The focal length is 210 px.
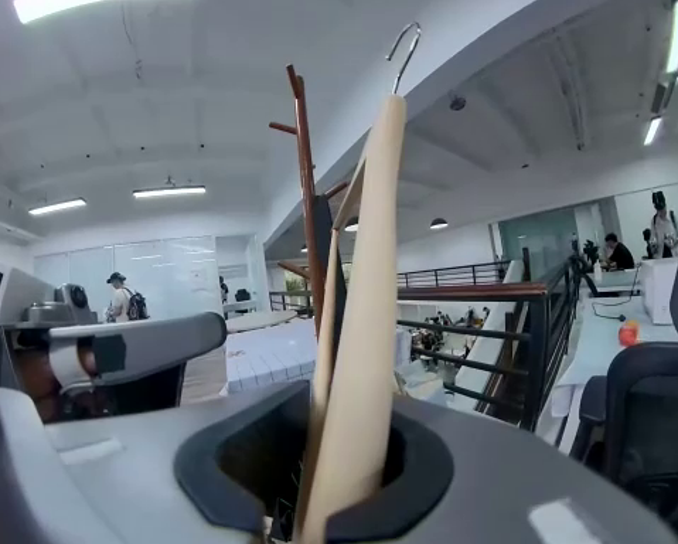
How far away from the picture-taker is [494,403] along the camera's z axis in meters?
0.87

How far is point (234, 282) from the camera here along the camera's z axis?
4.56m

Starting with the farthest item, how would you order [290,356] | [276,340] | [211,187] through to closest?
[211,187] > [276,340] > [290,356]

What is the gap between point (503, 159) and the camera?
3355 millimetres

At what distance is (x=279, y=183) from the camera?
3.37 m

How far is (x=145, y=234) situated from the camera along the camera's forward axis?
328.3 centimetres

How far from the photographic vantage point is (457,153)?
391.3cm

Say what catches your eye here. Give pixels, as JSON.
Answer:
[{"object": "hanger", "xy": [367, 291]}]

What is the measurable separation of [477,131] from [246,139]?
3.84 metres

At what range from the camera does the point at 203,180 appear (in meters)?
3.85

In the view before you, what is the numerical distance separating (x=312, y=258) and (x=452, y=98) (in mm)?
2755

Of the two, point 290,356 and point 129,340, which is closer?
point 129,340

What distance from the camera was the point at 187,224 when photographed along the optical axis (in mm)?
3748

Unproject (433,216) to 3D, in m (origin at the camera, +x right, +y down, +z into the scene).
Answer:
(2.891, -1.698, 6.175)

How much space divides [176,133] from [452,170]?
5578 mm

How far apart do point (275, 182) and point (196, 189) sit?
1369mm

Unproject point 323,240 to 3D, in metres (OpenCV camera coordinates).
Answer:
(-0.034, -0.070, 0.463)

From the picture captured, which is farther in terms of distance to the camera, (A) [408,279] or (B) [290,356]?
(A) [408,279]
